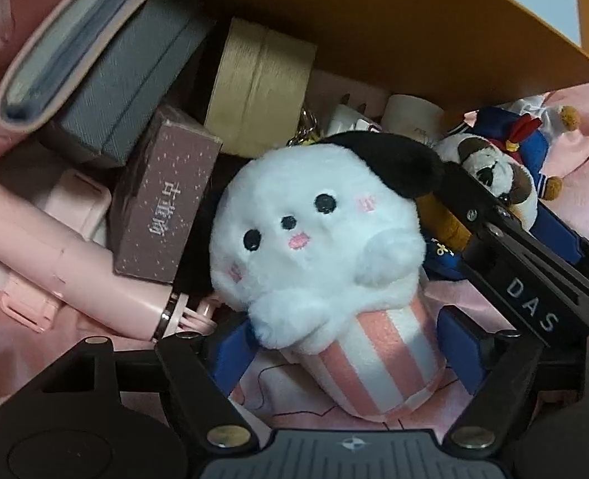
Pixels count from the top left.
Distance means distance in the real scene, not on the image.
distance from the spot at column 230, row 270 to the spot at column 215, row 420	3.0 inches
pixel of the white plush	column 327, row 246
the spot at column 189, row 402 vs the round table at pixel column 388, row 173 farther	Not found
the spot at column 525, row 342–the spot at column 513, row 381 distance	0.8 inches
